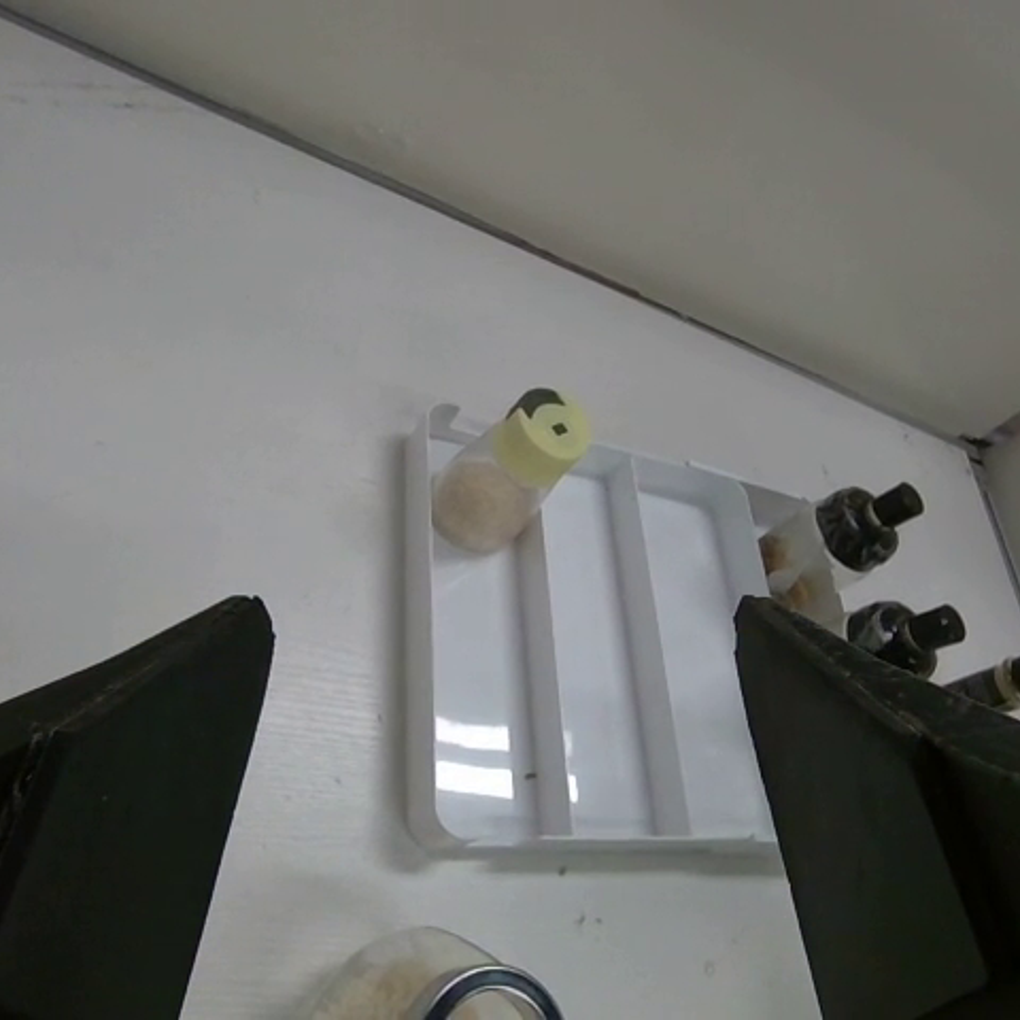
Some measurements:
What's the minimum gripper opening that fits around the yellow-capped bottle, in inches?

roughly 2.0in

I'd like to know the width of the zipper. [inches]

I don't see the zipper anywhere in the frame.

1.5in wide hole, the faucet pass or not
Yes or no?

I can't answer that: there isn't a faucet in the photo.

